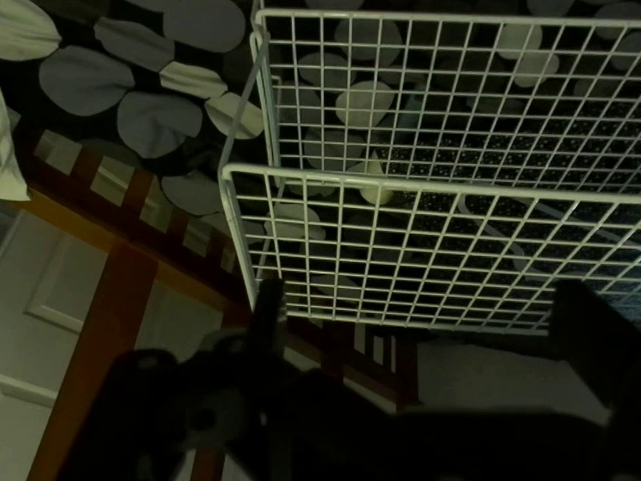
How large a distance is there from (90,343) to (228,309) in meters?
0.311

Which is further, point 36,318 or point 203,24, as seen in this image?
point 36,318

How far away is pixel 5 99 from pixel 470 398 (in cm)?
130.1

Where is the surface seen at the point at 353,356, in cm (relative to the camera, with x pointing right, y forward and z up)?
(9.1, 135.5, -31.7)

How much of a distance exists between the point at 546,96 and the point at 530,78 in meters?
0.036

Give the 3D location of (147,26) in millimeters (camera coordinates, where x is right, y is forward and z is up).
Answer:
(-222, 641, 275)

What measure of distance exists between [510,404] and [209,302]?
2.820ft

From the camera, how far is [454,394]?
1.459 metres

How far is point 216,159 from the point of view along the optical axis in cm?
77.9

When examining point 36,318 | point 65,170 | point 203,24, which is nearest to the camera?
point 203,24

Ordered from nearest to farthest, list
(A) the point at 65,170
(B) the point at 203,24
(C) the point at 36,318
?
(B) the point at 203,24, (A) the point at 65,170, (C) the point at 36,318

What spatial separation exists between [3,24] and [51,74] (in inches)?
2.94

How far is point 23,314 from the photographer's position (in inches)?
59.50

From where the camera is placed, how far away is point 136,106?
713 millimetres

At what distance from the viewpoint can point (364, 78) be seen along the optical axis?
2.256 feet

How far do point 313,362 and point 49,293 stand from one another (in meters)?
0.908

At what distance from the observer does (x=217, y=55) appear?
67.2 cm

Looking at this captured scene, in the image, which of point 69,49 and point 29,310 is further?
point 29,310

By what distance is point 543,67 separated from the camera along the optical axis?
2.127 feet

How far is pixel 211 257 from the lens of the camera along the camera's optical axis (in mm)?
1018

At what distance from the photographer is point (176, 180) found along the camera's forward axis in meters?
0.790

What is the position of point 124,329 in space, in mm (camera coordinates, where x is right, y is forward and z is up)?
(-323, 818, -146)
